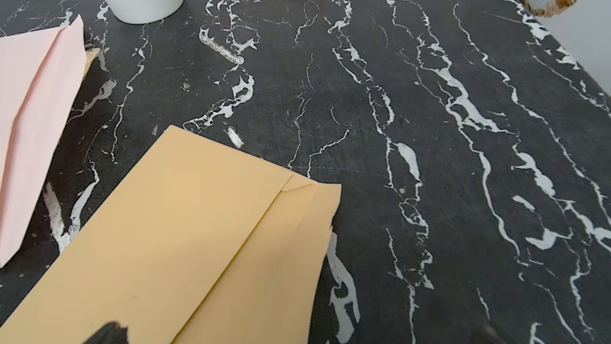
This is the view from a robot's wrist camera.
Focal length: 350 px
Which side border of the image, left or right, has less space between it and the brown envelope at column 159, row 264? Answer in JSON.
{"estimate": "left"}
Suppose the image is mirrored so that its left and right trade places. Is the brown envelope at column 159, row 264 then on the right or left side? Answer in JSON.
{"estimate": "right"}
